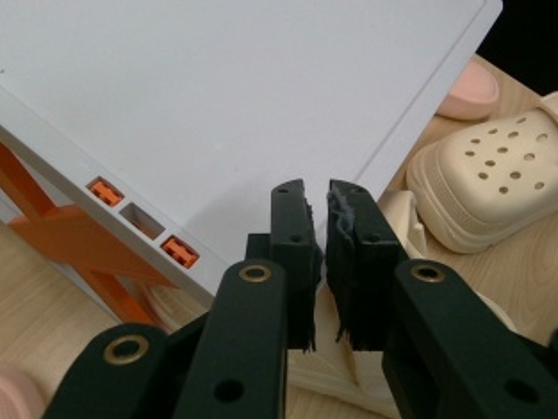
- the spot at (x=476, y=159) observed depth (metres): 0.31
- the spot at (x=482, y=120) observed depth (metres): 0.44
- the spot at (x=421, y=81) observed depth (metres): 0.17
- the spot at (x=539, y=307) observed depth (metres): 0.33
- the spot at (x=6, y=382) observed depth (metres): 0.22
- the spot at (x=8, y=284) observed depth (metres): 0.24
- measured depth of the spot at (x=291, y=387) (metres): 0.25
